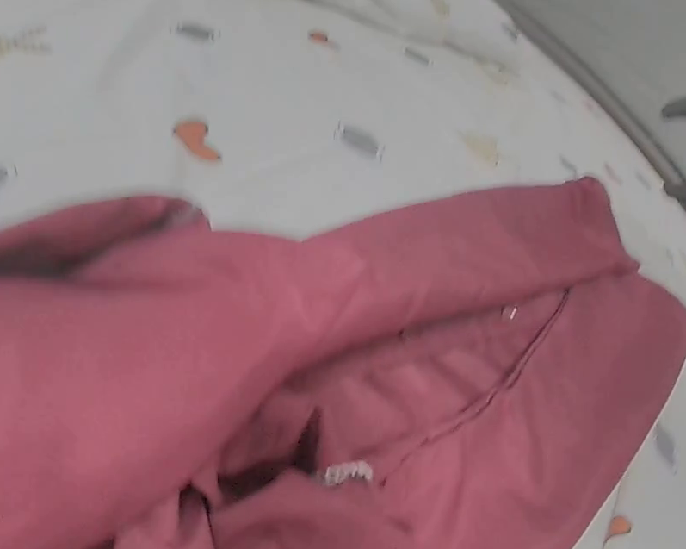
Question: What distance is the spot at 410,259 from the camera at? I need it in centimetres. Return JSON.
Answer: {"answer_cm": 26.2}

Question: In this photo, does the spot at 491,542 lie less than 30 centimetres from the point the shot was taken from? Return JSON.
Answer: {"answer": true}

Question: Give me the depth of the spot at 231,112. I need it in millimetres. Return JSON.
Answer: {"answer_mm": 335}

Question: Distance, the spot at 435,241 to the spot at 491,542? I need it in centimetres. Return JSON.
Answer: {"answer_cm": 17.5}

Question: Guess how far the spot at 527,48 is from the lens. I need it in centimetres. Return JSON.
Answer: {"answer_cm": 92.9}

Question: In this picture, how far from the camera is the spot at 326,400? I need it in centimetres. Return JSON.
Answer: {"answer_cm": 20.9}

